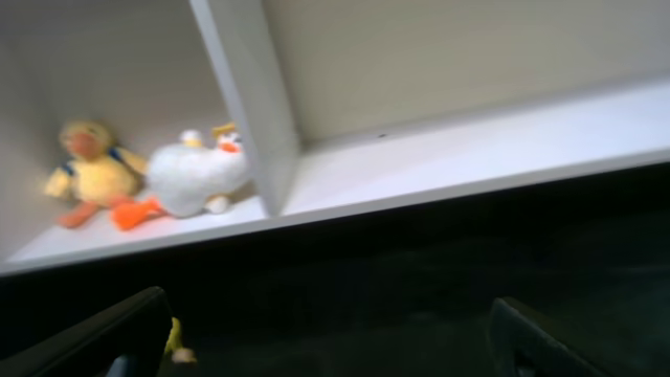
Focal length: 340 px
<question>If grasping right here misses the yellow plush duck at pixel column 92, row 169, was the gripper too far to the right or left in the camera view?</question>
<answer>right</answer>
<question>A mislabeled point sits on the yellow plush duck at pixel column 92, row 169 although it was supposed to mark the white plush duck at pixel column 194, row 177. Is the mistake an offset to the right or left?</question>
<answer>left</answer>
